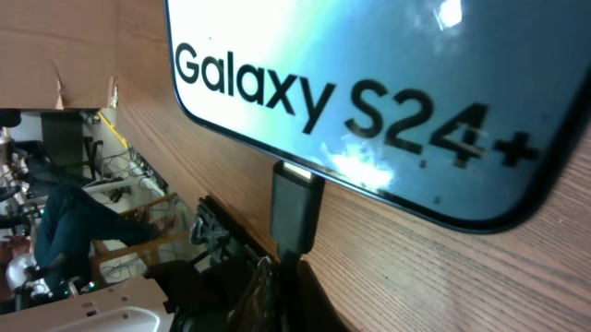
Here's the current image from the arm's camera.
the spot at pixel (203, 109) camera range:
6.8 centimetres
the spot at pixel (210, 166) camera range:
49.1 centimetres
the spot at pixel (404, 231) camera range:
29.7 centimetres
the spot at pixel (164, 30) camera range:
51.9 centimetres
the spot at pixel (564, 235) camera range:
21.8 centimetres
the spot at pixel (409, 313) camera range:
30.6 centimetres
